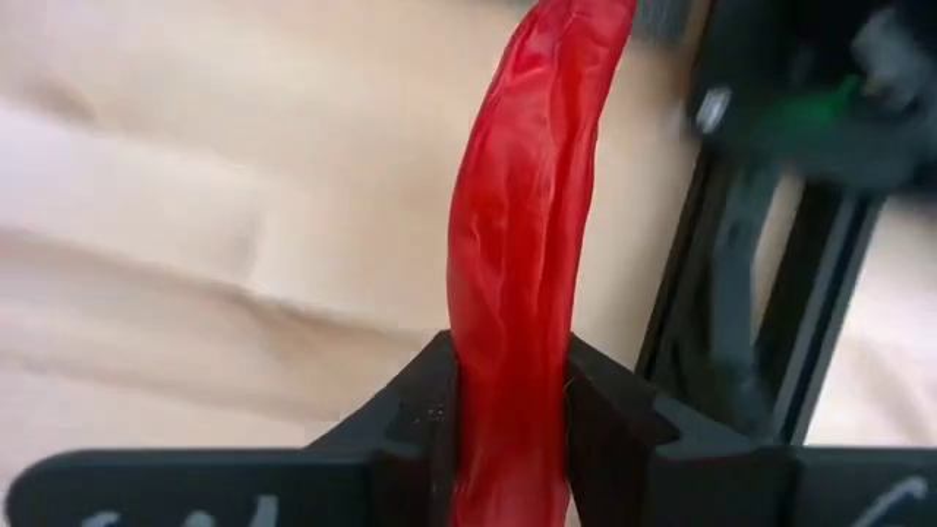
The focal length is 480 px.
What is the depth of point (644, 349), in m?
0.202
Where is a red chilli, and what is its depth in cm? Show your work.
Position in the image: (527, 220)
Edges: (449, 250), (576, 268)
Span in pixels = √((576 − 449)² + (268 − 250)²) = 128 px
Real span ≈ 2.4 cm
Distance = focal length × real span ÷ span in pixels = 480 × 2.4 ÷ 128 = 9.0 cm
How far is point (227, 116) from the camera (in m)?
0.170
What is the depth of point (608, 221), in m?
0.197
